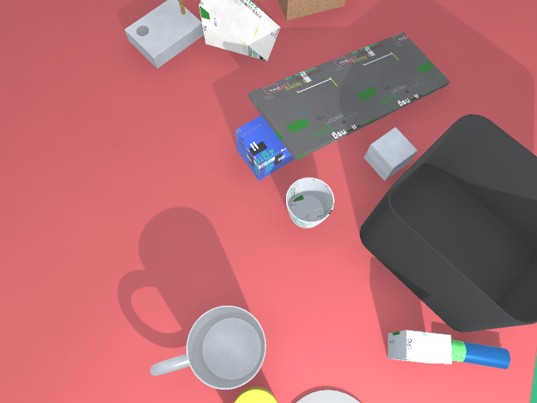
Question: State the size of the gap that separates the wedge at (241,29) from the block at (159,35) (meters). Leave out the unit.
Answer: 0.007

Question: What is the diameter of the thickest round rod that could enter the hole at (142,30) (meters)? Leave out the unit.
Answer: 0.017

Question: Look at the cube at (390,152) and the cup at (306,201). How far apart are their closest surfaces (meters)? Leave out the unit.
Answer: 0.075

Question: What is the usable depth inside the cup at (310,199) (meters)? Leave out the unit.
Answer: 0.037

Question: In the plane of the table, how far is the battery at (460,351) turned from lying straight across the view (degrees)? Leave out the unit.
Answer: 9

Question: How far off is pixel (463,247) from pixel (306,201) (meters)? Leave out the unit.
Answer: 0.189

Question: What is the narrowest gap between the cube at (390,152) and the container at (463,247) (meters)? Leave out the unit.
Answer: 0.012

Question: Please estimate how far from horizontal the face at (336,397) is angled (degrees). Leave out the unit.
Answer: 0

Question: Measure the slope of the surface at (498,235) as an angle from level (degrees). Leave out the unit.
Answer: 0

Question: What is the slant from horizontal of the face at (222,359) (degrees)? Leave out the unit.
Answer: 0

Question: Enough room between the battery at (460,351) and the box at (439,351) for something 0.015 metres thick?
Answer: no

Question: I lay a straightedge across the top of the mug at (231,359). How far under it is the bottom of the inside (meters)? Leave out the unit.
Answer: 0.079

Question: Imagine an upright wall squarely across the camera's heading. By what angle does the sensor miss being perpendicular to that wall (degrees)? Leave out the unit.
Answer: 20

